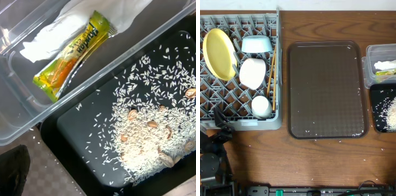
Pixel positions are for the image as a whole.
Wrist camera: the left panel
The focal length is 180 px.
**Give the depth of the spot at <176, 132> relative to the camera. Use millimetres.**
267 millimetres.

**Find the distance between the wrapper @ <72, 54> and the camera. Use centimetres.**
24 centimetres.

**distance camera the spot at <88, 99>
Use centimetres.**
28 centimetres.

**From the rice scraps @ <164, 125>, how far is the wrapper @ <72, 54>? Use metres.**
0.17 metres.

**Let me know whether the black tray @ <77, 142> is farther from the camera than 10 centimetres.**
Yes.

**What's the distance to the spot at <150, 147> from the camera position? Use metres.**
0.27 metres.

